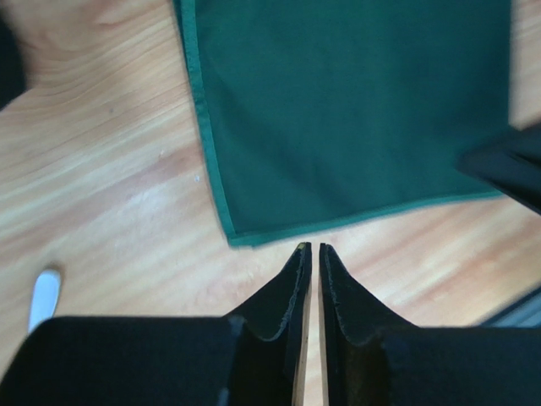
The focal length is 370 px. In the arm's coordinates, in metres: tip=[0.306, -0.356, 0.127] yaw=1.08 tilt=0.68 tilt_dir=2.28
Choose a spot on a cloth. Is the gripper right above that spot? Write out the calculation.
Cloth: at (350, 89)
Where the gripper would land: (268, 190)
Error right in the image ≈ 0.059 m
Error up in the image ≈ 0.071 m
Image right, in the arm's axes = (cos(yaw), sin(yaw)) = (cos(1.08), sin(1.08)) = (0.471, 0.882)
Image up, in the arm's axes = (-sin(yaw), cos(yaw)) = (-0.882, 0.471)
Move = error right * image right + error up * image up = 0.059 * (0.471, 0.882) + 0.071 * (-0.882, 0.471) = (-0.035, 0.085) m
Goal = tip + move = (0.306, -0.356) + (-0.035, 0.085) = (0.271, -0.271) m
Length of the move = sqrt((-0.035)^2 + 0.085^2) = 0.092 m
Lined up (within 0.02 m)? 0.092 >= 0.02, so no
